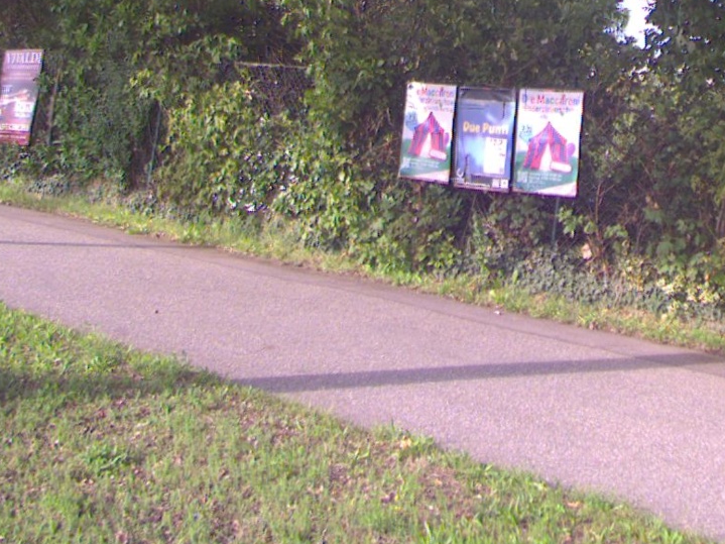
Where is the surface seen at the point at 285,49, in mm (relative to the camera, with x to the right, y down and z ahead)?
(-860, -2452, 11542)

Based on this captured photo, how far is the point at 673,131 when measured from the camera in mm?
7359

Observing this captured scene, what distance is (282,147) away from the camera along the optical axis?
10.4m

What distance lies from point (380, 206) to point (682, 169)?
2942 mm

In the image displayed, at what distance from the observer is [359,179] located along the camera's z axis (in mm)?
9634

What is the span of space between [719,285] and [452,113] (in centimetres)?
284

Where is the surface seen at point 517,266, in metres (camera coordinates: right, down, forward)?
(1.34, -0.04, 8.51)

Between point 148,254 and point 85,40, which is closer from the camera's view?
point 148,254

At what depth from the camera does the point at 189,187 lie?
1122 centimetres

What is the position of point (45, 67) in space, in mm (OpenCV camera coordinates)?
(-4021, -2567, 13443)

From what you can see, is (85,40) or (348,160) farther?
(85,40)

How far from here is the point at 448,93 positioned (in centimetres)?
897

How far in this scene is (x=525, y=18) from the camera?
8867mm

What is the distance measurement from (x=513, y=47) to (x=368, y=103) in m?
1.54

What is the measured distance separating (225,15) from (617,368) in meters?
7.38

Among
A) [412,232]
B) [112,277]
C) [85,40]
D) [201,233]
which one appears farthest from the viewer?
[85,40]

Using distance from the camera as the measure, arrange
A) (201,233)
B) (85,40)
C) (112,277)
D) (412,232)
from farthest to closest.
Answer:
(85,40) > (201,233) > (412,232) > (112,277)

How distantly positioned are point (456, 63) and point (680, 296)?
3.50 m

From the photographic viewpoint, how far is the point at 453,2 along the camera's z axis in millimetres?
10268

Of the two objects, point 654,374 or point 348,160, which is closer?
point 654,374

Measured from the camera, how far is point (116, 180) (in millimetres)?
11800

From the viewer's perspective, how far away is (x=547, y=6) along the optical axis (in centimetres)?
910

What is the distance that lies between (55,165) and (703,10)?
27.6 feet
